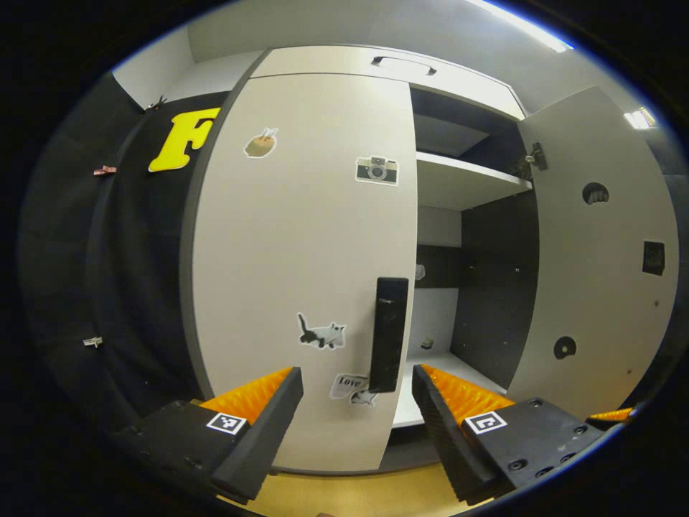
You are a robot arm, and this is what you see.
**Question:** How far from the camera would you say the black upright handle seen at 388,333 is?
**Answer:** about 19.7 centimeters

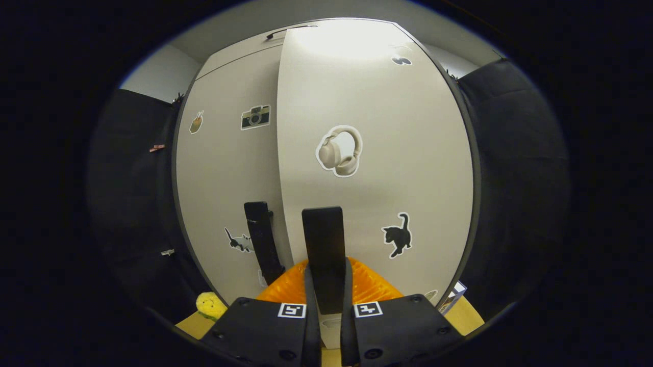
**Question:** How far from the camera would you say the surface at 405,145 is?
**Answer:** about 12.9 centimeters

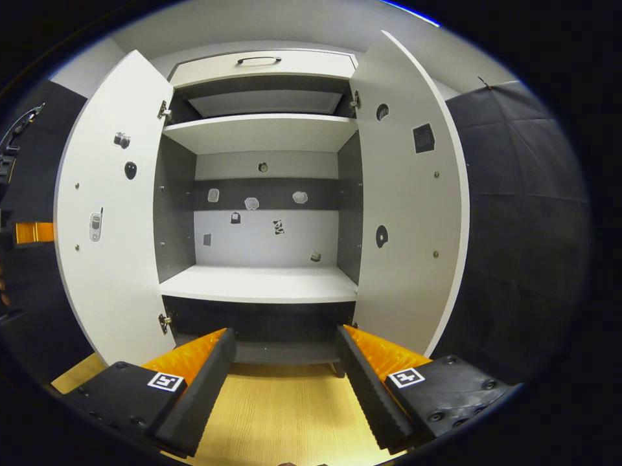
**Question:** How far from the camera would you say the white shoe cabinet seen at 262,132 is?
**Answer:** about 49.5 centimeters

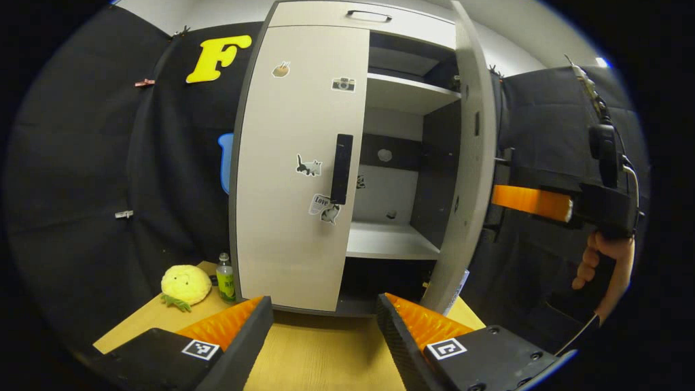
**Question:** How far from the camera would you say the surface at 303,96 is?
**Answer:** about 39.0 centimeters

